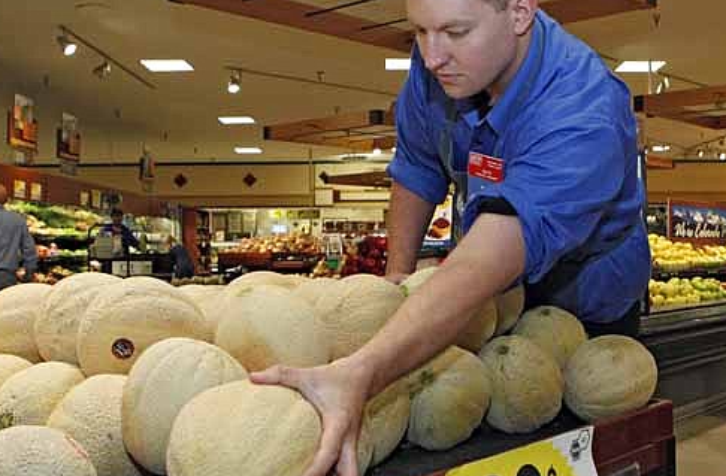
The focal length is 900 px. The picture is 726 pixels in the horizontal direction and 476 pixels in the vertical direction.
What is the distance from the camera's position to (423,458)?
1.27m

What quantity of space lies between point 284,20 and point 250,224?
21365 mm

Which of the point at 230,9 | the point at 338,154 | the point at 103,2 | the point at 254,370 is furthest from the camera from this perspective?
the point at 338,154

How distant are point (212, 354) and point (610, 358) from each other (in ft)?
2.44

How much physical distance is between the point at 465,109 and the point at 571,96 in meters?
0.29

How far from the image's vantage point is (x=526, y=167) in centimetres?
136

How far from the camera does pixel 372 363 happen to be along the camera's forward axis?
42.5 inches

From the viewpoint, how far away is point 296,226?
2590 cm

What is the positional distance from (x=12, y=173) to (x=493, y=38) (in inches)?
463

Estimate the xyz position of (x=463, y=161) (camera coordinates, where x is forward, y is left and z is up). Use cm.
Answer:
(186, -21, 16)

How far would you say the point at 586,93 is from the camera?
1450mm

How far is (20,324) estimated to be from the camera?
4.84 ft

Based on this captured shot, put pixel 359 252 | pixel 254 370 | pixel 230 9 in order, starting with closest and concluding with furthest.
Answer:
1. pixel 254 370
2. pixel 230 9
3. pixel 359 252

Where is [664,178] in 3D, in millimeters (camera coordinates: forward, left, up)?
(22463, -7584, 1506)

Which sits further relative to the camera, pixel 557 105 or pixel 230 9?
pixel 230 9

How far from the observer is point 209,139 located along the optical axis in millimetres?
18654

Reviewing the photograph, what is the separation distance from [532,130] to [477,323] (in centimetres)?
34

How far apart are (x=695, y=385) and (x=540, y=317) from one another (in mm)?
4363

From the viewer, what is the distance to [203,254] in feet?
81.6

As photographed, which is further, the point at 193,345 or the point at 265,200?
the point at 265,200

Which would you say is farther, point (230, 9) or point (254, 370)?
point (230, 9)

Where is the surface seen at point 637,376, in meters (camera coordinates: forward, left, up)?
(1.56, -0.48, -0.24)

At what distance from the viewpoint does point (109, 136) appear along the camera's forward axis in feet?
60.0
